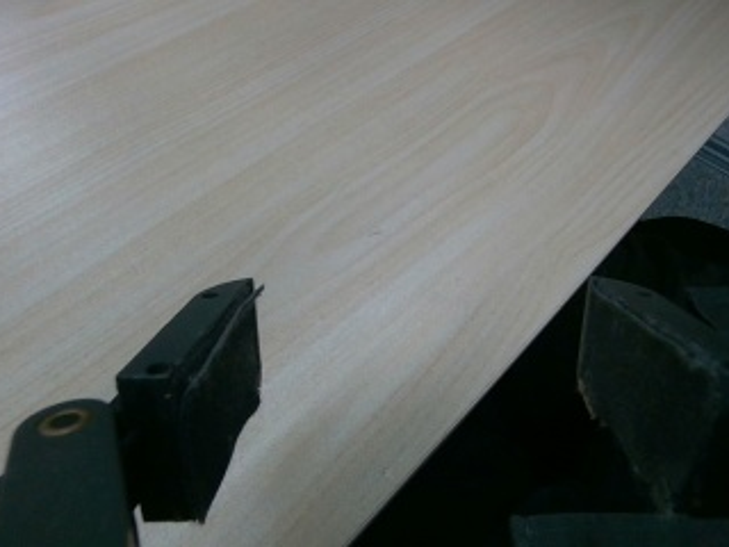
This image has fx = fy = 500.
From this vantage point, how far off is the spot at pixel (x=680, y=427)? 6.9 centimeters
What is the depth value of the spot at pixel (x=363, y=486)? 12.3 centimeters
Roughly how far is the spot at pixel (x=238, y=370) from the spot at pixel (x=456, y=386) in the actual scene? 7.1 centimeters
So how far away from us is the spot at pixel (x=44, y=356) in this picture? 13.8 centimeters
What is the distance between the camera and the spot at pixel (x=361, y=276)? 15.5 centimeters
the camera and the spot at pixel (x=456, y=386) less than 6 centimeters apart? no
